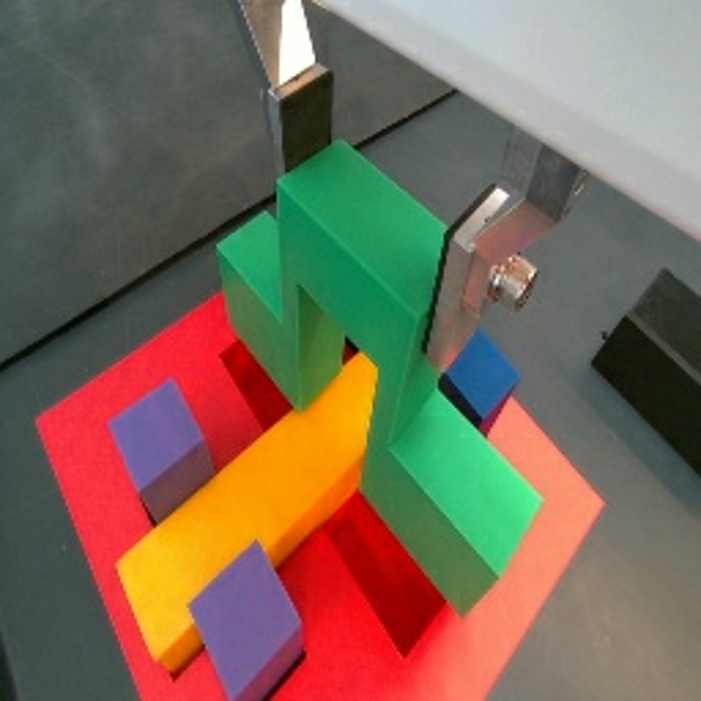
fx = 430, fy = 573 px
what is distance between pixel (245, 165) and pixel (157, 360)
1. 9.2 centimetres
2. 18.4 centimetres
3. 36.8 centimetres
2
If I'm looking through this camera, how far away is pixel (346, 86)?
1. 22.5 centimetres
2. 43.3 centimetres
2
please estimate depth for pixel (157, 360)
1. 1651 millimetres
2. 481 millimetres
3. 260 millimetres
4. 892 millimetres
3
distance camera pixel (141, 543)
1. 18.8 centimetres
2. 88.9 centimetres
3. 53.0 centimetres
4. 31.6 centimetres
1
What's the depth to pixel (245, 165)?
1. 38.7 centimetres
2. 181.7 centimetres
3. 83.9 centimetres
1
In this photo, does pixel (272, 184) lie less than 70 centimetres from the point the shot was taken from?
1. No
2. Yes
2
